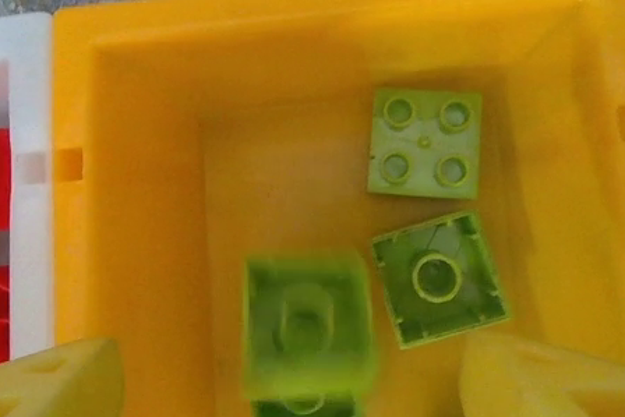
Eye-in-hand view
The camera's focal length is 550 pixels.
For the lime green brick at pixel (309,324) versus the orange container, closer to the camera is the lime green brick.
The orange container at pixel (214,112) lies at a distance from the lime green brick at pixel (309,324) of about 72 millimeters.
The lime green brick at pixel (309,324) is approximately 35 millimeters in width.
